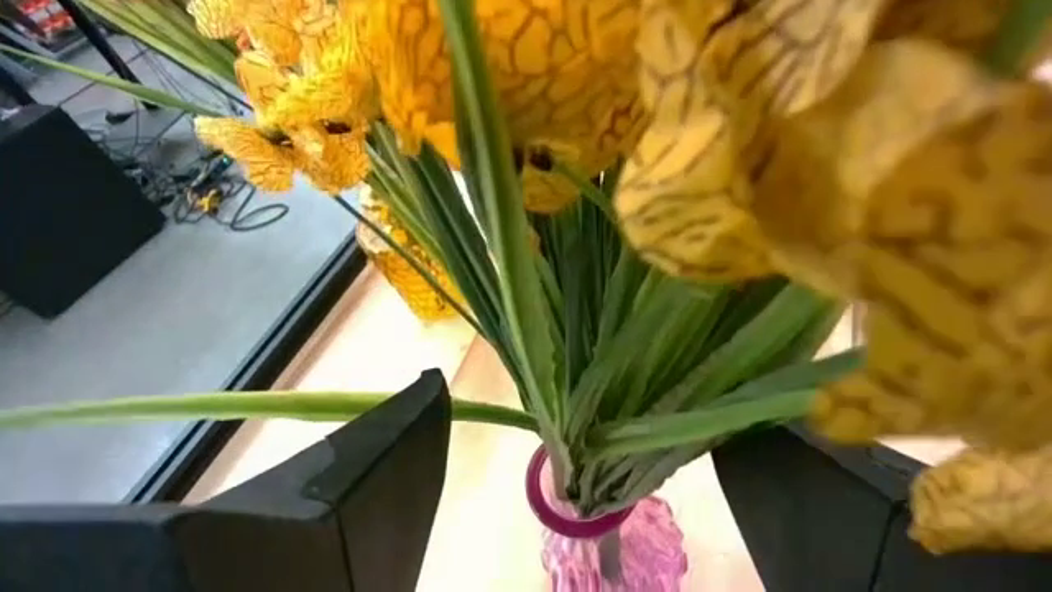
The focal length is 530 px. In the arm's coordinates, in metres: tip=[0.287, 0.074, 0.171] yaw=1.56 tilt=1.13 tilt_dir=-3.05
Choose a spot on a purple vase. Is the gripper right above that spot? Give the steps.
Purple vase: at (615, 551)
Spot straight below the gripper: (580, 393)
Gap right in the picture ≈ -0.004 m
Gap up in the picture ≈ 0.006 m, after correcting for the viewing angle (in raw pixels, the point is below the landing spot)
Picture right, in the arm's axes = (cos(yaw), sin(yaw)) = (cos(1.56), sin(1.56)) = (0.011, 1.000)
Picture up, in the arm's axes = (-sin(yaw), cos(yaw)) = (-1.000, 0.011)
Move = gap right × picture right + gap up × picture up = -0.004 × (0.011, 1.000) + 0.006 × (-1.000, 0.011) = (-0.006, -0.004) m
Target = tip + move = (0.287, 0.074) + (-0.006, -0.004) = (0.281, 0.070) m
Distance to move = √((-0.006)² + (-0.004)²) = 0.007 m
Lined up (within 0.02 m)? 0.007 < 0.02, so yes
